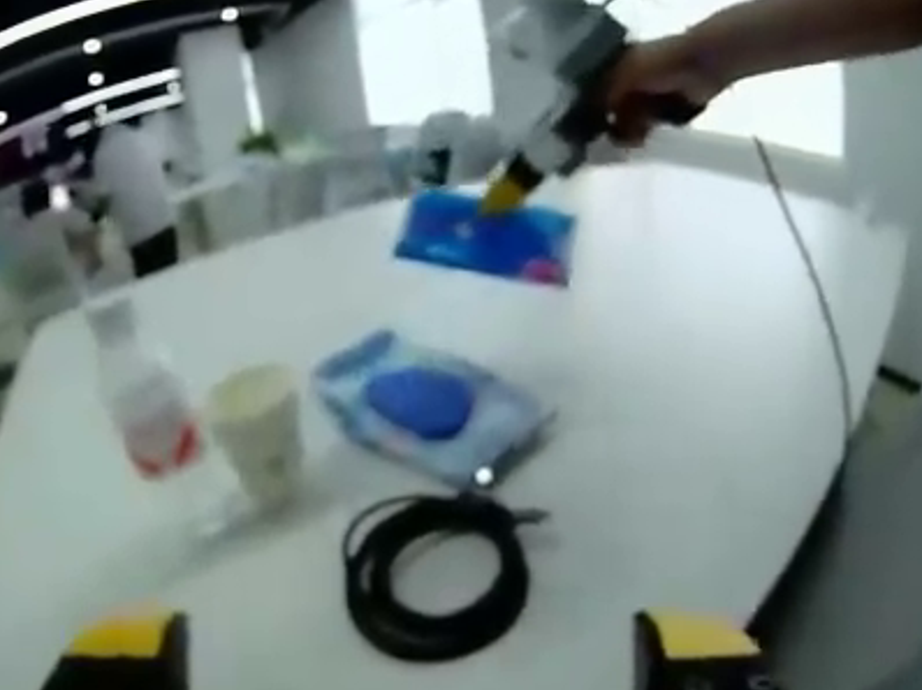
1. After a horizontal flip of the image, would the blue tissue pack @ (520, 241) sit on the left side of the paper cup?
yes
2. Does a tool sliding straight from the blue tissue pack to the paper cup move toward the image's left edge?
yes
